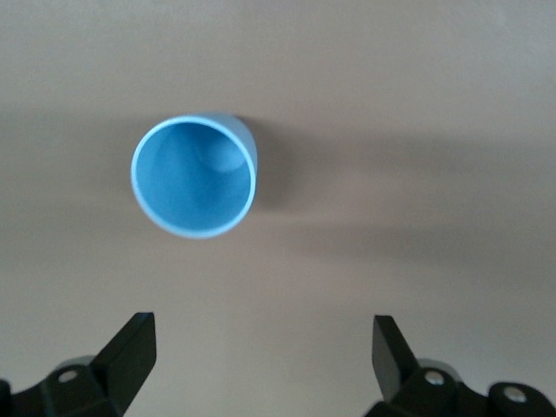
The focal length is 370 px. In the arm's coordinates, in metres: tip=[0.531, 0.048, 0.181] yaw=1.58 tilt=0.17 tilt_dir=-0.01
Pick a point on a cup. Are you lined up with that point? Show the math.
Cup: pixel (195, 177)
Spot straight below the gripper: (278, 195)
Error right in the picture ≈ -0.071 m
Error up in the picture ≈ 0.022 m
Picture right, in the arm's axes = (cos(yaw), sin(yaw)) = (cos(1.58), sin(1.58)) = (-0.009, 1.000)
Picture up, in the arm's axes = (-sin(yaw), cos(yaw)) = (-1.000, -0.009)
Move = error right · picture right + error up · picture up = -0.071 · (-0.009, 1.000) + 0.022 · (-1.000, -0.009) = (-0.021, -0.071) m
Target = tip + move = (0.531, 0.048) + (-0.021, -0.071) = (0.510, -0.023) m
Length of the move = √((-0.021)² + (-0.071)²) = 0.074 m
Lined up (within 0.02 m)? 0.074 ≥ 0.02, so no
